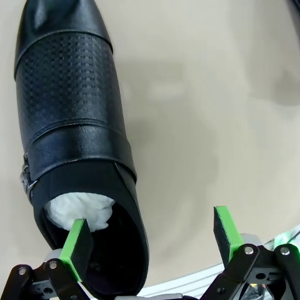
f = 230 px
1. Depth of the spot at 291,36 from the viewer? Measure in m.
0.207
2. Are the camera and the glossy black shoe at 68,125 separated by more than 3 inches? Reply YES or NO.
YES
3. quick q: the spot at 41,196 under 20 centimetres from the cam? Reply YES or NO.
YES
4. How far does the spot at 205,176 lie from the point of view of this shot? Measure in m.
0.231
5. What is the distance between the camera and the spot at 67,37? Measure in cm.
13.9
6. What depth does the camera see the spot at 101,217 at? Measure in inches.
6.3
